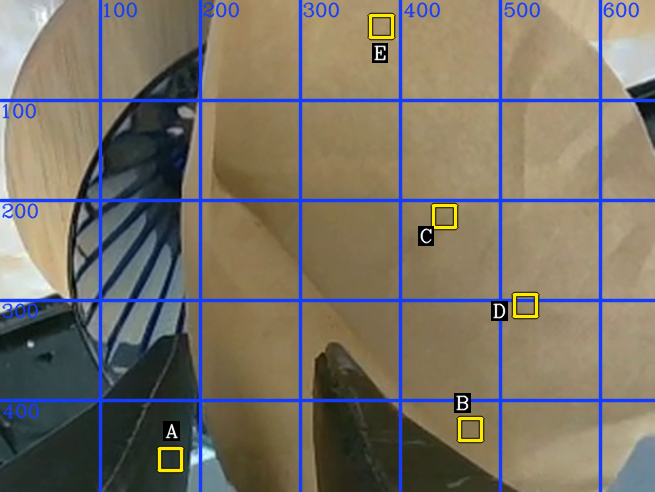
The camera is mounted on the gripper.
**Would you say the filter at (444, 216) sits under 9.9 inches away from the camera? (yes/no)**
Yes

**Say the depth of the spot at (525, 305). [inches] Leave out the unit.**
6.7

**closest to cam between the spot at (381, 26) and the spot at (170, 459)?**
spot at (170, 459)

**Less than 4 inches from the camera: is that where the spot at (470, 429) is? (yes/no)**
No

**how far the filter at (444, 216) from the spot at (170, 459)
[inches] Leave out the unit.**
3.1

